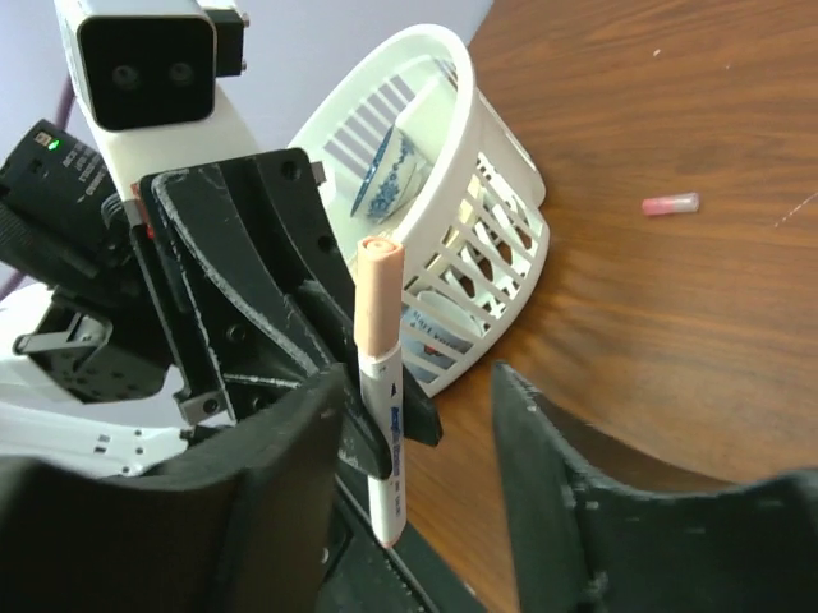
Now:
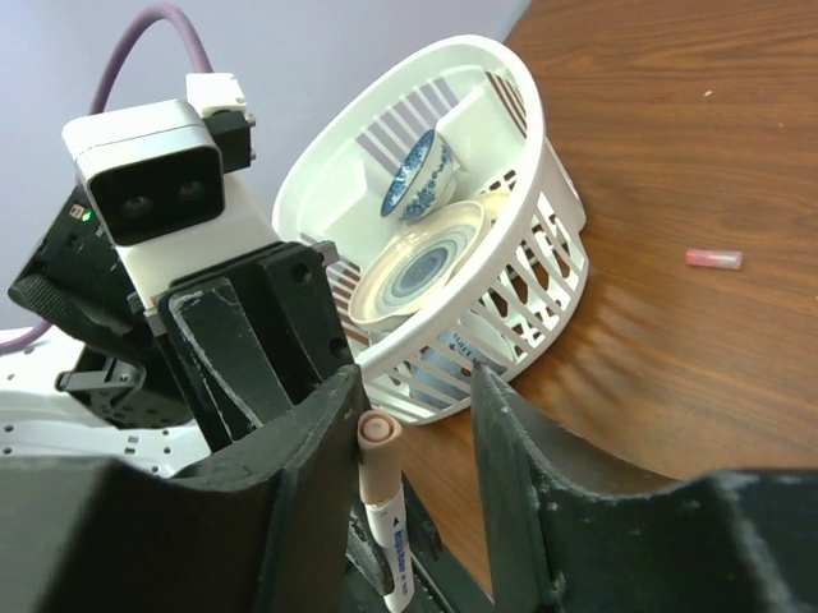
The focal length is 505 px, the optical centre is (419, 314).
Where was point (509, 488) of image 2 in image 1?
on the gripper
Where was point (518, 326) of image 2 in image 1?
[487, 304]
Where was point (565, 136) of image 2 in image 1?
[526, 118]
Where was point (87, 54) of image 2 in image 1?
[57, 87]
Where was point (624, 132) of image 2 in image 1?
[580, 103]
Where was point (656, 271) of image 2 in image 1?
[616, 228]
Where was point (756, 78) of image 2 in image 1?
[700, 29]
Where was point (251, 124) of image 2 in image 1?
moved
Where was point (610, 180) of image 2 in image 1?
[569, 151]
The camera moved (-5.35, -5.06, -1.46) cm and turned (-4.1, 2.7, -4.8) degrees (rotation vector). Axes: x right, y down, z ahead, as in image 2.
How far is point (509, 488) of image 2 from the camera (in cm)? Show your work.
Match in image 1: it moves with the camera, so can't triangulate
Depth ≈ 8.2 cm
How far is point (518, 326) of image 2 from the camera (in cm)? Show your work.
Match in image 1: (487, 304)
Lens distortion: small
With the camera's turn undone = (487, 304) rotated by (4.1, -2.7, 4.8) degrees = (465, 273)
Parallax in x = 465 - 518 = -53 px
Pixels from centre = 465 - 419 = 46 px
Depth = (focal length · move right - pixels from centre · move ahead) / parallax = (505 · (-5.35) - 46 · (-1.46)) / (-53) = (-2701.75 - (-67.16)) / (-53) = -2634.59 / (-53) = 49.7 cm
